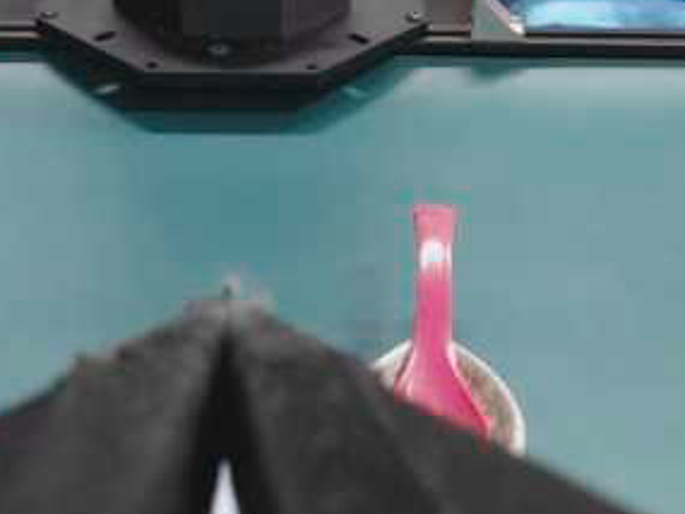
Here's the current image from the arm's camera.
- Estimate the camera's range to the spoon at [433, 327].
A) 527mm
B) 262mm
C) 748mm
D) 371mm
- A
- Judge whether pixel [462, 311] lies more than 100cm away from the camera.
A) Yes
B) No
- B
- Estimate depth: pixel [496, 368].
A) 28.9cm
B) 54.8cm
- B
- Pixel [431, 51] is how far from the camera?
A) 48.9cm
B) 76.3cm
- B
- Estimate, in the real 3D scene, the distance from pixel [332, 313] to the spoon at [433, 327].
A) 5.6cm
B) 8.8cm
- A
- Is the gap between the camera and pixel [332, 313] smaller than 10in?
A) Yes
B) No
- B
